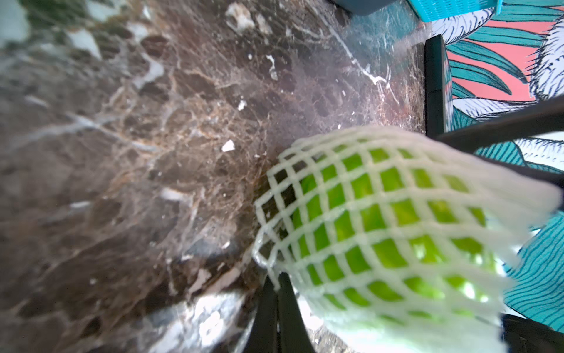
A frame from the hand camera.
Distance of pixel (297, 123) from the lens? 120 millimeters.
Distance, pixel (116, 86) to pixel (413, 48)? 442 millimeters.
If you measured straight from pixel (226, 70) to pixel (297, 123) with a ruler, what would you get? 50 millimeters.
Which one is deeper in the image, pixel (312, 281) or pixel (304, 116)? Pixel (304, 116).
Can you tell how far pixel (226, 70) is from the camera? 88 millimeters.
